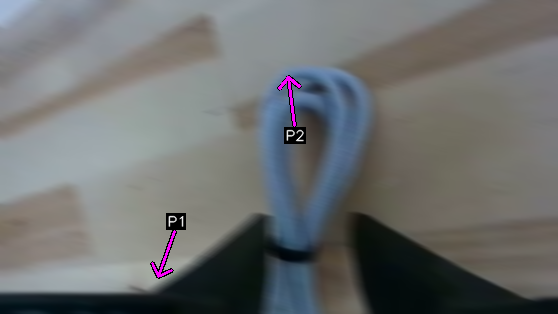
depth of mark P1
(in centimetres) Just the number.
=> 15.2
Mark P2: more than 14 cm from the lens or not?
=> nope
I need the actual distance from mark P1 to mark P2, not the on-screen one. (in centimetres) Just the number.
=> 10.7
